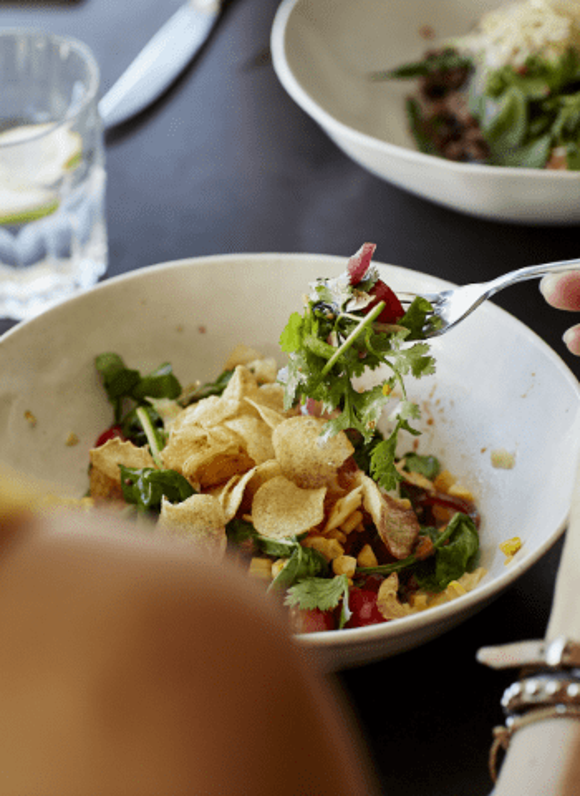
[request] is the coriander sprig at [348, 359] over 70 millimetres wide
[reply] No.
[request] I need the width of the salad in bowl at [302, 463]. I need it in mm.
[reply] 152 millimetres wide.
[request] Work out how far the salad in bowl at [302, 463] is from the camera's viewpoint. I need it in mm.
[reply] That's 443 millimetres.
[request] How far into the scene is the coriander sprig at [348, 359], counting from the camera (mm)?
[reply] About 435 millimetres.
